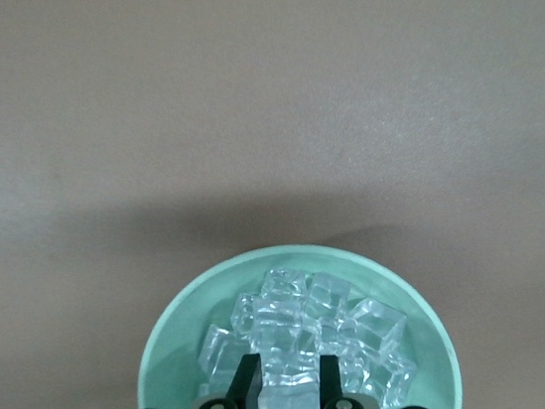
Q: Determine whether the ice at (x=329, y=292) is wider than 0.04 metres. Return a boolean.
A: False
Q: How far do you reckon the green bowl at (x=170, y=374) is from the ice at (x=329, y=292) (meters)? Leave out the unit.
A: 0.085
